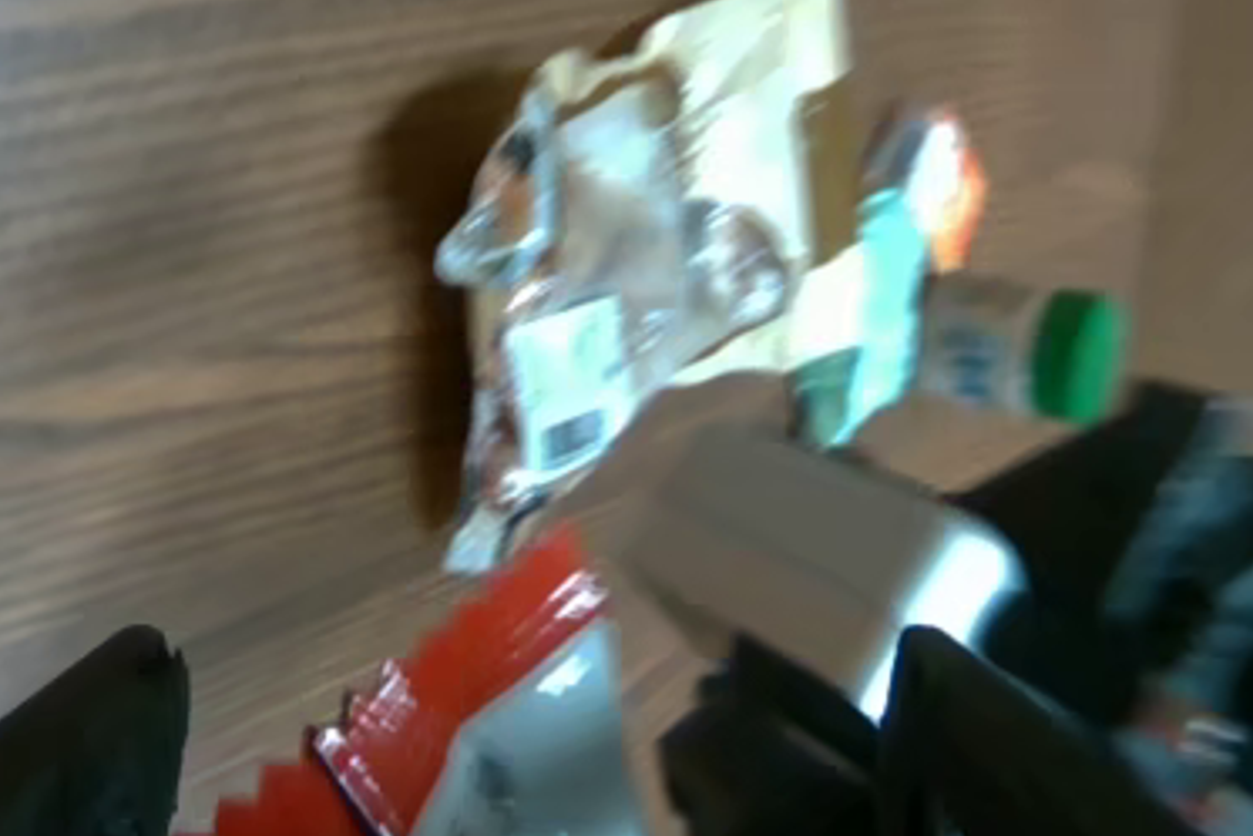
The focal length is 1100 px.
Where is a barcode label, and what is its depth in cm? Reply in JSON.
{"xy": [562, 347], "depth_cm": 32.1}
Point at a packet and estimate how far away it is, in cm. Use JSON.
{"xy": [629, 243], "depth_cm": 33.8}
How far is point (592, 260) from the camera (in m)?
0.322
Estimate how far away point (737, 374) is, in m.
0.446
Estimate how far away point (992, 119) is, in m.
0.602
